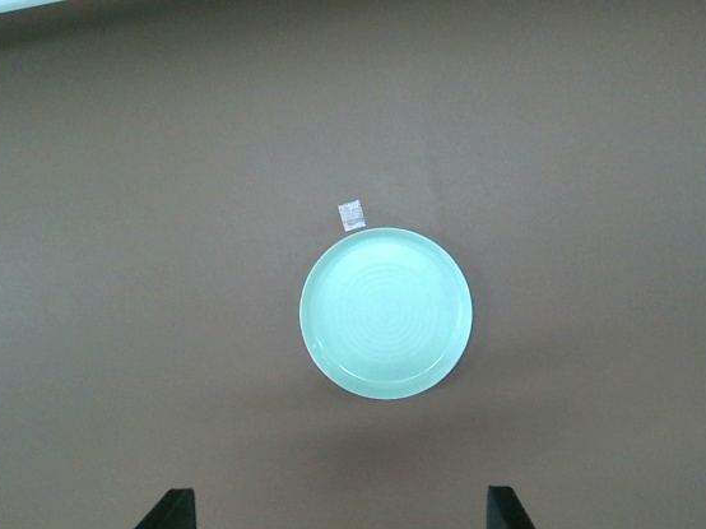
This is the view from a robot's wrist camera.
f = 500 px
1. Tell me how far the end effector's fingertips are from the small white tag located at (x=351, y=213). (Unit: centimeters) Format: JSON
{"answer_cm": 40.7}
